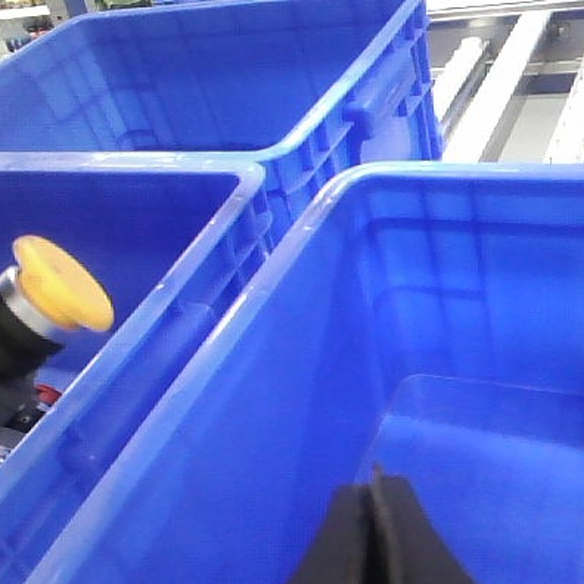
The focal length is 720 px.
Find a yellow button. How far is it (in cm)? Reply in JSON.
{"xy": [56, 283], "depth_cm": 22.6}
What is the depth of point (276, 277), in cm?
35.4
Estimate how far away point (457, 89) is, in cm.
90.3
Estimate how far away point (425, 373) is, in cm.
50.6
